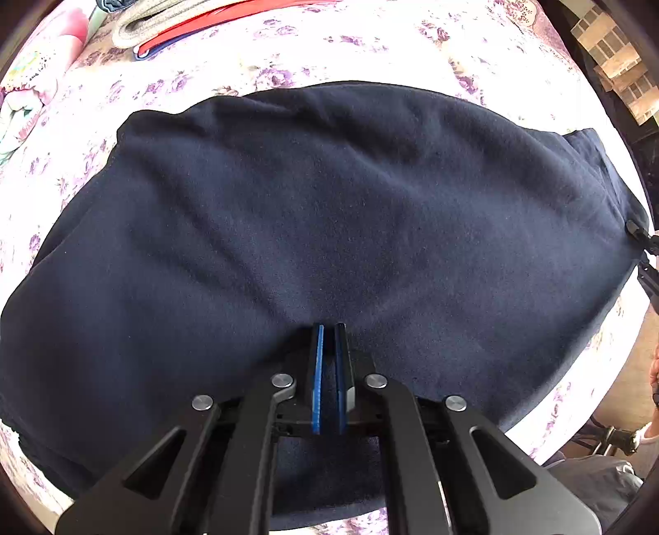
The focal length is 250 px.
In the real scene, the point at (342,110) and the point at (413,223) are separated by 0.07 metres, point to point.
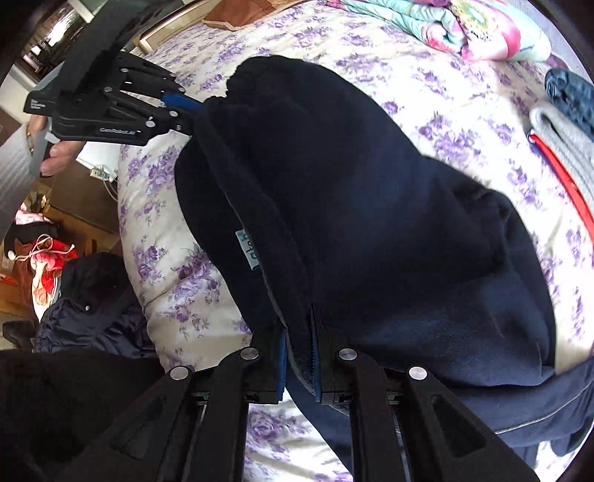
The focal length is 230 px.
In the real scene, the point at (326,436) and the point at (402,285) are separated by 0.14 metres, point to point.
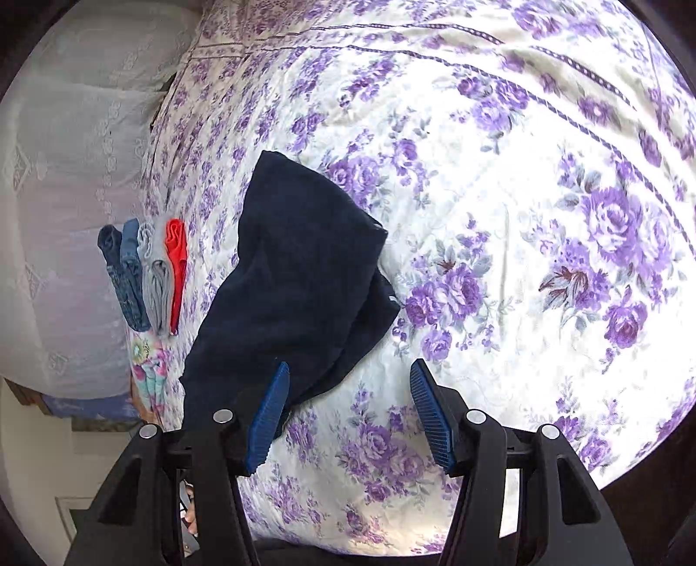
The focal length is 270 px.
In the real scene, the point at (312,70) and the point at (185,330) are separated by 0.49 metres, point to point.
